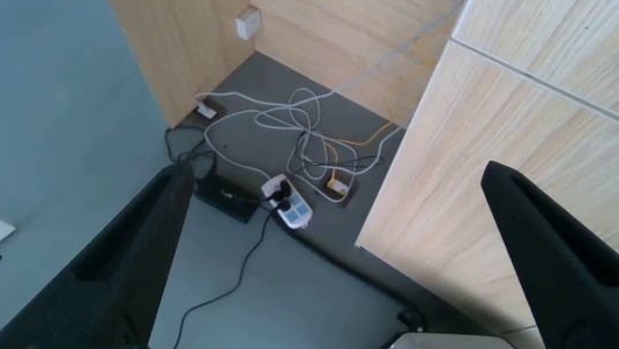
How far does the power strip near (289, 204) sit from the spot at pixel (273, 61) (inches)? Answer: Roughly 20.7 in in a straight line.
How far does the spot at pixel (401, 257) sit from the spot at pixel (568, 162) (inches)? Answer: Roughly 19.5 in in a straight line.
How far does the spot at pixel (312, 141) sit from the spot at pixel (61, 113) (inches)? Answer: Roughly 30.7 in in a straight line.
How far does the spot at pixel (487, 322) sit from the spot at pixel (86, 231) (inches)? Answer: Roughly 41.2 in in a straight line.
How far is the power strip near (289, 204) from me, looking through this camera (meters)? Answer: It's about 1.063 m away.
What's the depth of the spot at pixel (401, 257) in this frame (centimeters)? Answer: 90.9 cm, roughly.
